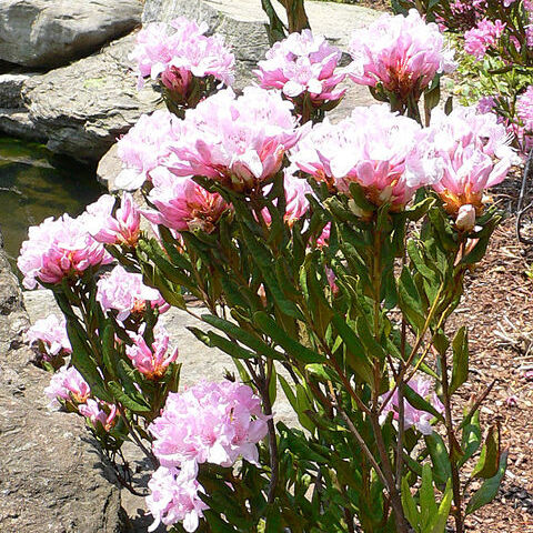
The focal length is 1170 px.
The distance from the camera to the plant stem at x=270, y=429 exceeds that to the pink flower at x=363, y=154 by 0.167 m.
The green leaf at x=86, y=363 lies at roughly 0.835 m from the camera.
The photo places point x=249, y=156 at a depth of 0.628 m.
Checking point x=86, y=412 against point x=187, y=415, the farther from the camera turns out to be point x=86, y=412.
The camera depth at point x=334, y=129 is 0.637 m.
